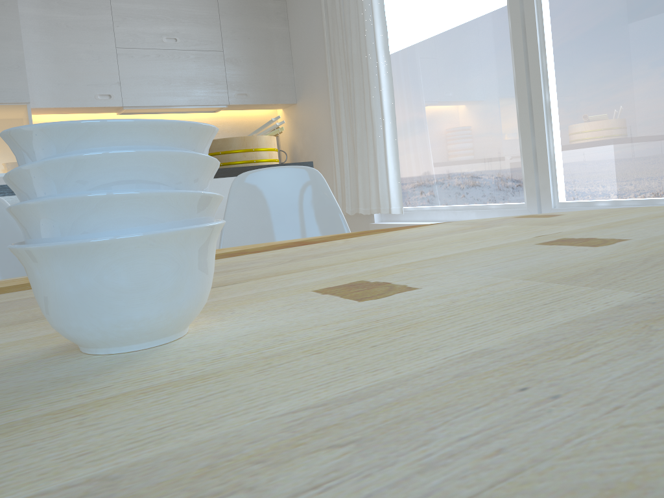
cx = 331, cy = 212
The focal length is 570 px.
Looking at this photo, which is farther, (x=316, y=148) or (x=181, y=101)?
(x=316, y=148)

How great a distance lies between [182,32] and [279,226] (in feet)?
10.4

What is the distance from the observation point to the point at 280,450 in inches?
8.7

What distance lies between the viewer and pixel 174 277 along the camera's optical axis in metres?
0.39

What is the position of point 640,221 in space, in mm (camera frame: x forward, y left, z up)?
(860, -463, -13)

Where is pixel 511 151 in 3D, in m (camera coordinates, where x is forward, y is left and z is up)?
(3.04, -0.95, 0.32)

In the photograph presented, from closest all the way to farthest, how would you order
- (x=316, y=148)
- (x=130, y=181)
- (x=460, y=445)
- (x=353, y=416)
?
1. (x=460, y=445)
2. (x=353, y=416)
3. (x=130, y=181)
4. (x=316, y=148)

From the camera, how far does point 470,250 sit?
0.73 m

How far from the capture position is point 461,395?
0.85ft

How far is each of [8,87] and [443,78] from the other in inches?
105

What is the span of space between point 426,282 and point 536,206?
2533mm

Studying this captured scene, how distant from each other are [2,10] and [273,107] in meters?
2.07

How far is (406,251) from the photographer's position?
0.79m

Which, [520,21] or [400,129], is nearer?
[520,21]

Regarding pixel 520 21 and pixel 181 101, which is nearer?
pixel 520 21

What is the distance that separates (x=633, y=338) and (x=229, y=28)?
15.0 ft

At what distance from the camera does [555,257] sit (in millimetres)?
609

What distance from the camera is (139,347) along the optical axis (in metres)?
0.40

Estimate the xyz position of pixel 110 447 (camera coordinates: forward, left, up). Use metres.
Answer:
(0.24, 0.09, -0.10)

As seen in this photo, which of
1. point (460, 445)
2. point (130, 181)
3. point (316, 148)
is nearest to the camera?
point (460, 445)

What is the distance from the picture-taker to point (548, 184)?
111 inches

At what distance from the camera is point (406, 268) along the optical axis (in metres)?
0.64

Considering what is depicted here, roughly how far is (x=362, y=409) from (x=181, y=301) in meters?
0.19
